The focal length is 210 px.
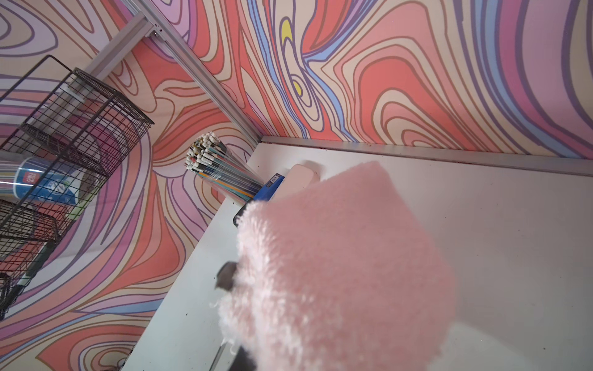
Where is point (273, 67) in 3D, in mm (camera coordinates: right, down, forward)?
(-26, -228, 432)

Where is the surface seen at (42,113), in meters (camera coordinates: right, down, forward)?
(-0.440, -0.120, 0.372)

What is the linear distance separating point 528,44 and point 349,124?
255mm

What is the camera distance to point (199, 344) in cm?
41.0

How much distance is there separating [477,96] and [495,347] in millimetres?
273

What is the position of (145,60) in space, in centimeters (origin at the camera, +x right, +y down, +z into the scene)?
(-32.6, -27.0, 48.2)

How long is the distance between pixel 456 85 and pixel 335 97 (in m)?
0.187

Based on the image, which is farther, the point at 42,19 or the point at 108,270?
the point at 108,270

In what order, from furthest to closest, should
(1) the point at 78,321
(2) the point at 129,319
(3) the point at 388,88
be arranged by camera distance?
(2) the point at 129,319 > (1) the point at 78,321 > (3) the point at 388,88

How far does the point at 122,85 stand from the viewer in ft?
1.515

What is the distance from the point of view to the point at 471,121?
301 millimetres

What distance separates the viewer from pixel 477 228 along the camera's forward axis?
26.9 centimetres

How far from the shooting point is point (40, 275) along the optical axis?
0.429 metres

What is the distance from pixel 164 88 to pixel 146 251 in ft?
1.302

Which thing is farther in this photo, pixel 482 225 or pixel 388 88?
pixel 388 88

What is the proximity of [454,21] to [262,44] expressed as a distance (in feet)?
0.977

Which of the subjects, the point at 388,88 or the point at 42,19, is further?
the point at 42,19

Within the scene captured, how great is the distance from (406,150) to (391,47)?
17.8cm

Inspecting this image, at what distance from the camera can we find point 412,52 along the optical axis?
27.2cm

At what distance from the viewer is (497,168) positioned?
287mm

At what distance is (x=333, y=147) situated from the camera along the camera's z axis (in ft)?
1.629

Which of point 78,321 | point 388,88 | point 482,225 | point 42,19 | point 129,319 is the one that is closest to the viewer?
point 482,225

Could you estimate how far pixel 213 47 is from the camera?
0.475 metres
